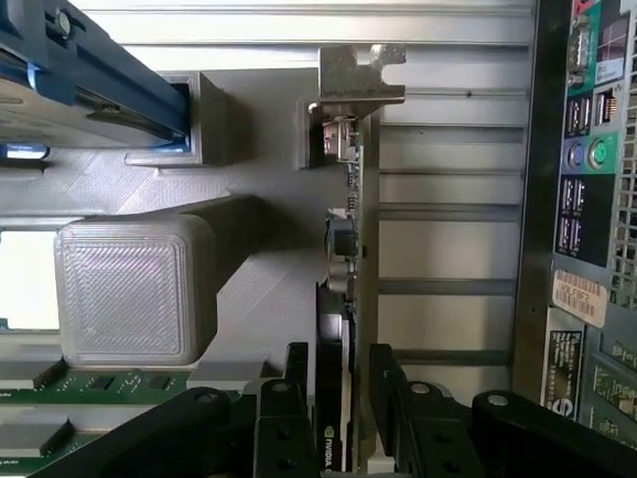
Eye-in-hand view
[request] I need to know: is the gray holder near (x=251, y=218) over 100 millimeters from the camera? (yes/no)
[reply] Yes
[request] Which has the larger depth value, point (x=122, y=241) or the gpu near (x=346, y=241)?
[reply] The gpu near (x=346, y=241)
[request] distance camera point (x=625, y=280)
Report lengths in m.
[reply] Approx. 0.164 meters
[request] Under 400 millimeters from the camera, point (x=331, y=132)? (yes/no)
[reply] Yes
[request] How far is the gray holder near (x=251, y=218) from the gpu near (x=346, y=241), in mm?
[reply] Approx. 69 millimeters
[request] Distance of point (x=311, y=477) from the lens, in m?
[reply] Approx. 0.072 meters
